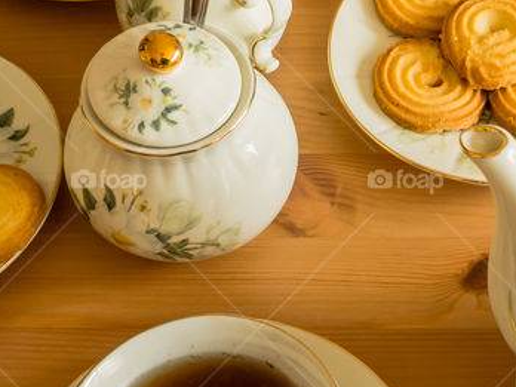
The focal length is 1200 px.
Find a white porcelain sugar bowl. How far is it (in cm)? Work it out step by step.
Position in the image: (178, 144)
Edges: (134, 28), (220, 254)
Apparent size = sqrt((220 - 134)**2 + (254 - 28)**2) = 242 px
True size ~ 9.1 cm
Depth = focal length * true size / apparent size = 1200 * 9.1 / 242 = 45.1 cm
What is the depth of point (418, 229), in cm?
52.6
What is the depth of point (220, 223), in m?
0.47
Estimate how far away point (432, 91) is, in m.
0.53
